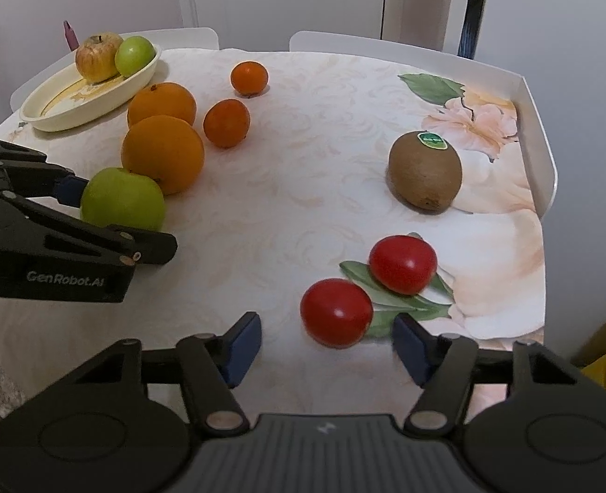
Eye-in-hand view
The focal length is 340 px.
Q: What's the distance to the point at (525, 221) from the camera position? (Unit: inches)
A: It's roughly 7.4 inches from the lens.
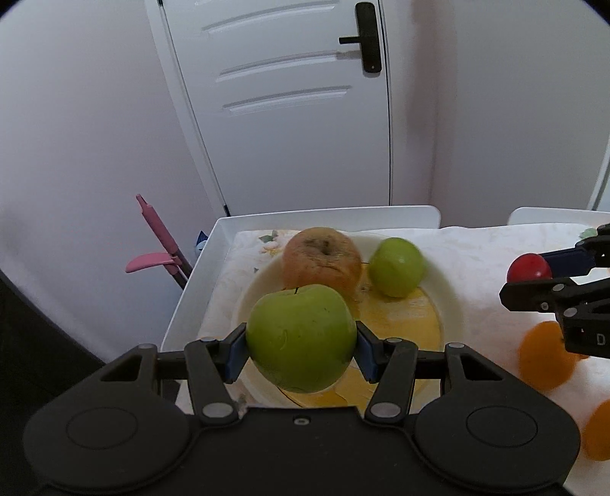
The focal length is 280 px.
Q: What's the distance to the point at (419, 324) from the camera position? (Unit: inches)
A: It's roughly 9.3 inches from the lens.
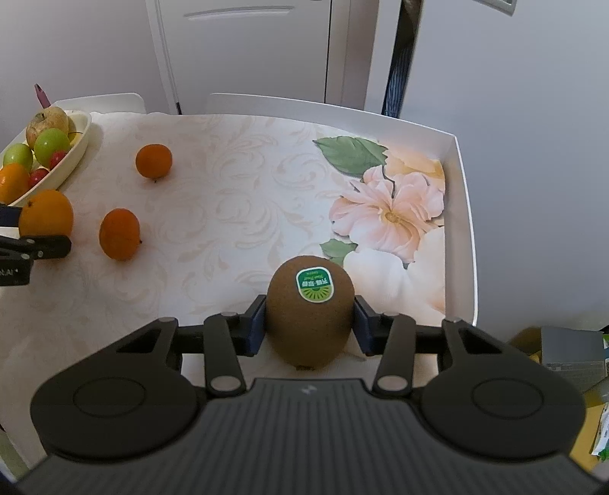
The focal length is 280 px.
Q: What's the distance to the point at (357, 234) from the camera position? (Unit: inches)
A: It's roughly 8.2 inches from the lens.
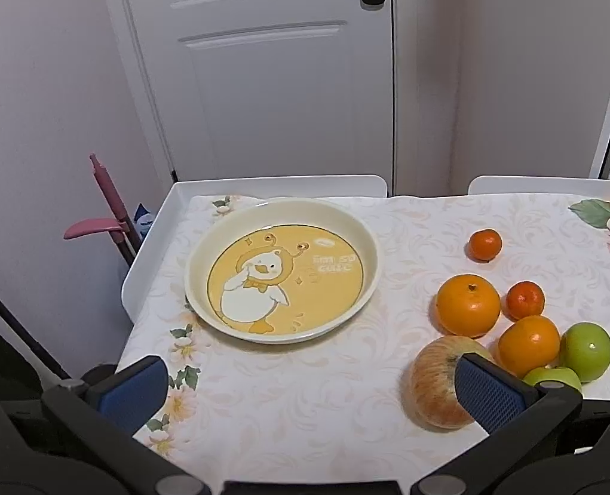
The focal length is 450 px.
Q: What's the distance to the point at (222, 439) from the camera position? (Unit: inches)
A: It's roughly 13.4 inches from the lens.
